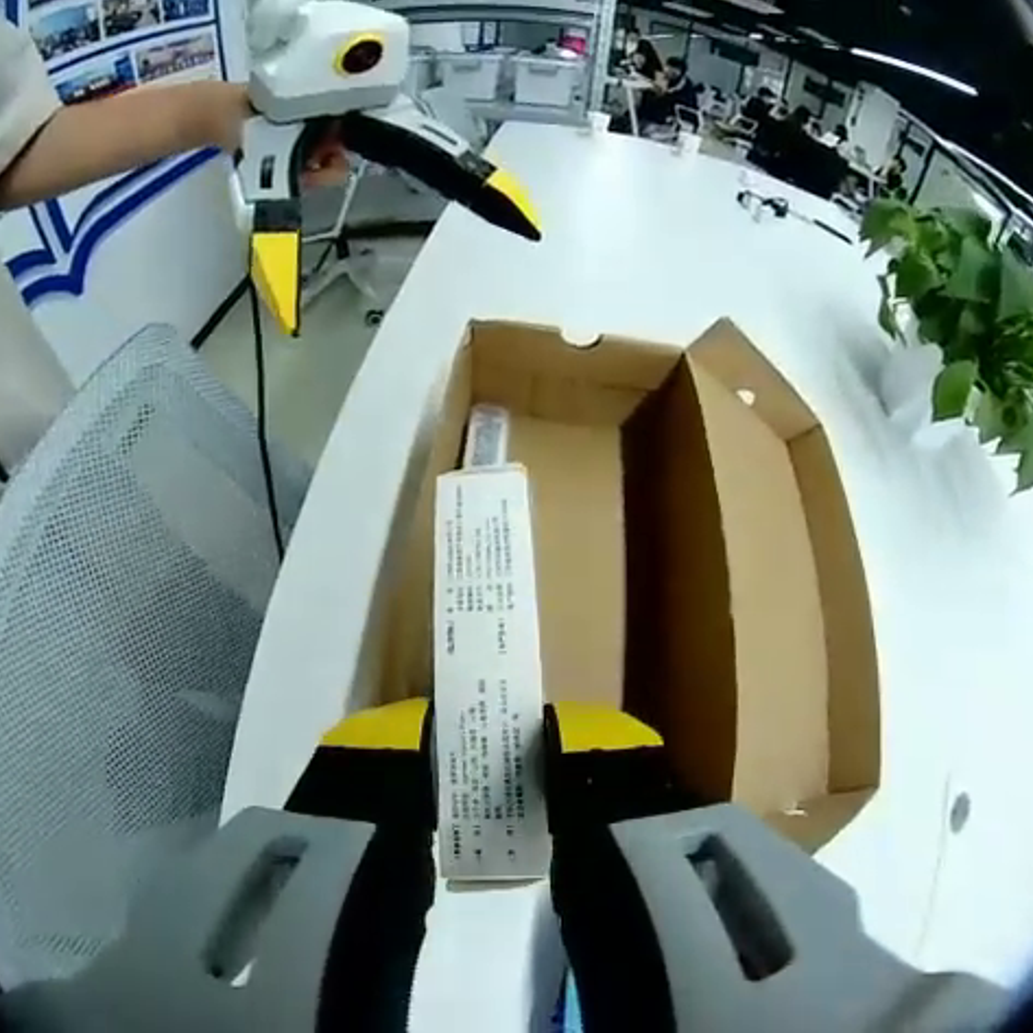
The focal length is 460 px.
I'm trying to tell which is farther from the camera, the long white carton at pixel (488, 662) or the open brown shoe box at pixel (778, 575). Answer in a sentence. In this photo, of the long white carton at pixel (488, 662) and the open brown shoe box at pixel (778, 575), the more distant one is the open brown shoe box.
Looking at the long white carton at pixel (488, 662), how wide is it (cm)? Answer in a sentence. In reality, the long white carton at pixel (488, 662) is 2.6 cm wide.
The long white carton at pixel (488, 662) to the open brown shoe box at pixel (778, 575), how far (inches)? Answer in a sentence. The straight-line distance between the long white carton at pixel (488, 662) and the open brown shoe box at pixel (778, 575) is 8.6 in.
